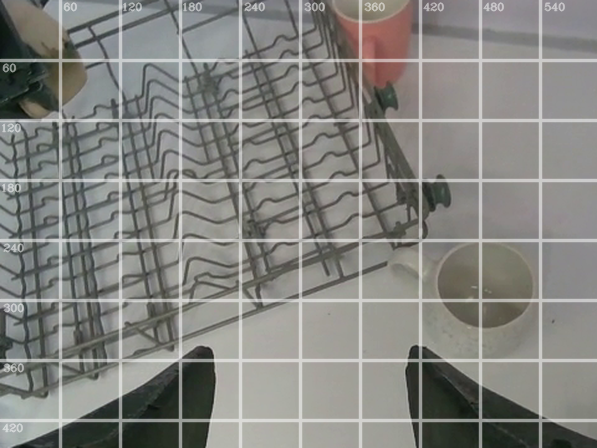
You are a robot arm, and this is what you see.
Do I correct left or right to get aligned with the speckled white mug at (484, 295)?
right

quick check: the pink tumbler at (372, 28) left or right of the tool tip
right

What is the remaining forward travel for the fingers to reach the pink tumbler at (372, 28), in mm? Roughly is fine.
433 mm

